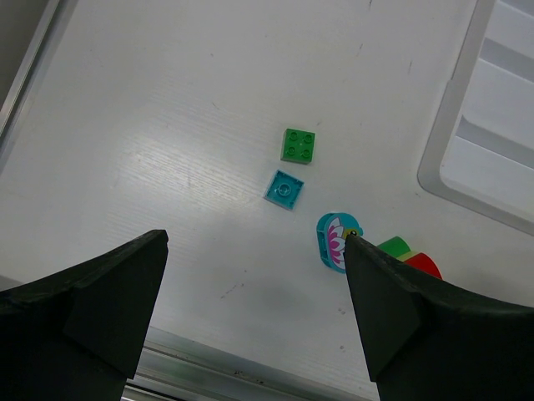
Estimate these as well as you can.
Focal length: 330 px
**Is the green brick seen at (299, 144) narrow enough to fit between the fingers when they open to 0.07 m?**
yes

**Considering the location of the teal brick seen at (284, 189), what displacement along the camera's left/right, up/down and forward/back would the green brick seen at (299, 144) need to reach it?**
left by 0.015 m, down by 0.047 m, forward by 0.000 m

